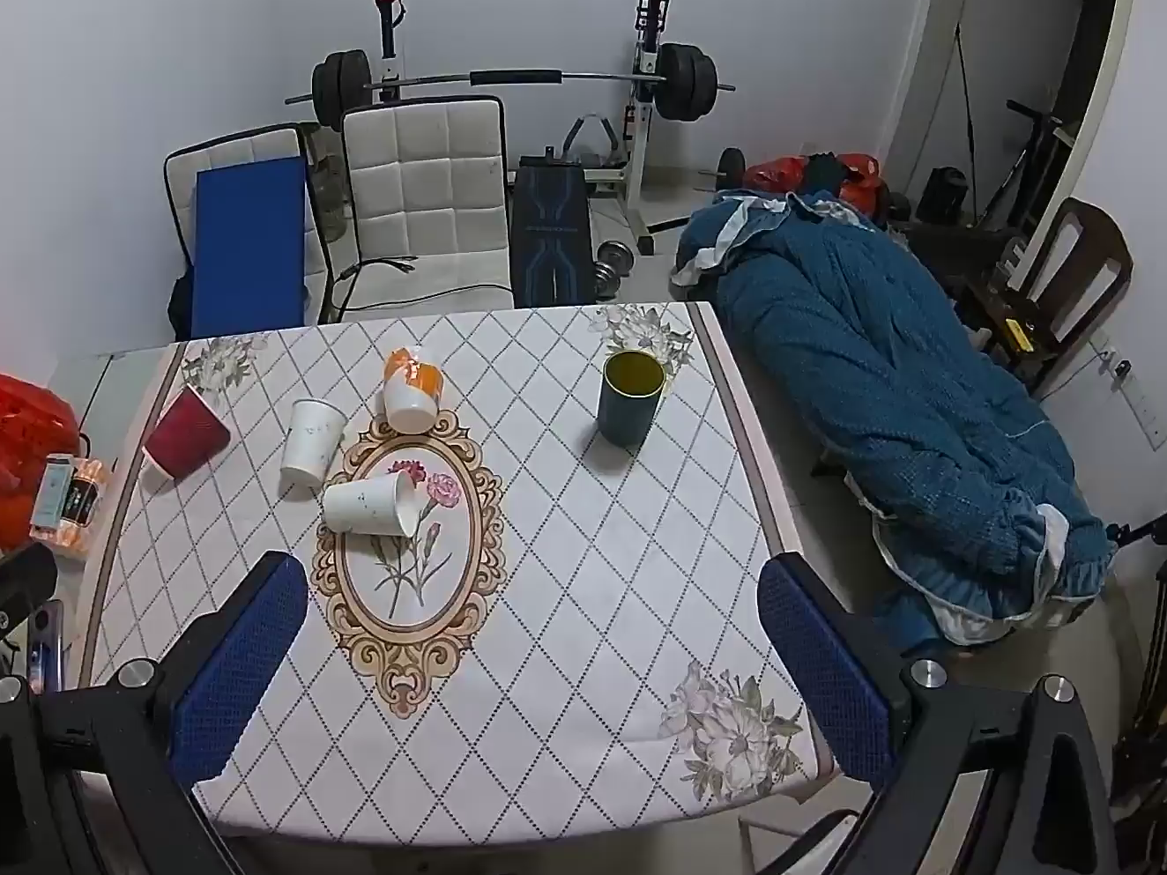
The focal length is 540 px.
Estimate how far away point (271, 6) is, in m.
1.51
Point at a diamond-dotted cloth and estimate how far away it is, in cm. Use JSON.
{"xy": [631, 559], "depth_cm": 56.0}
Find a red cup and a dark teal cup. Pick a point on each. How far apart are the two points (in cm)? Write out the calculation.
Red cup: at (190, 432), depth ≈ 58.5 cm
Dark teal cup: at (631, 388), depth ≈ 62.1 cm
Gap across the image ≈ 54.5 cm
Depth gap = 62.1 − 58.5 = 3.6 cm
Distance = √(gap across the image² + depth gap²) = √(54.5² + 3.6²) = 54.6 cm
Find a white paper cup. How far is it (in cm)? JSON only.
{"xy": [386, 503], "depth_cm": 52.6}
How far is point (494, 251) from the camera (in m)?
1.40
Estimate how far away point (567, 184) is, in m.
2.05
